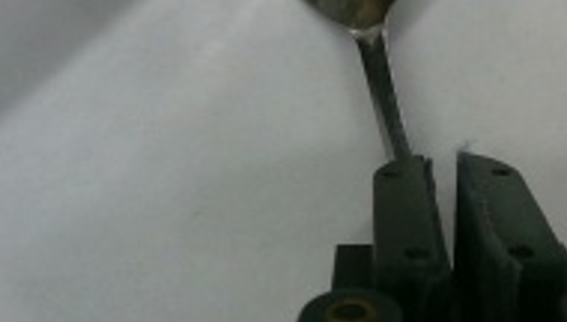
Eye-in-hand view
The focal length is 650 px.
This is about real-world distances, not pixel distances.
Q: Quick check: how far is the point at <28, 61> from the point at <88, 147>?
A: 0.8in
Q: depth from camera for the point at <129, 284>
A: 4.8in
Q: Next, the distance between the point at <129, 284> and the point at <31, 314>.
A: 0.7in
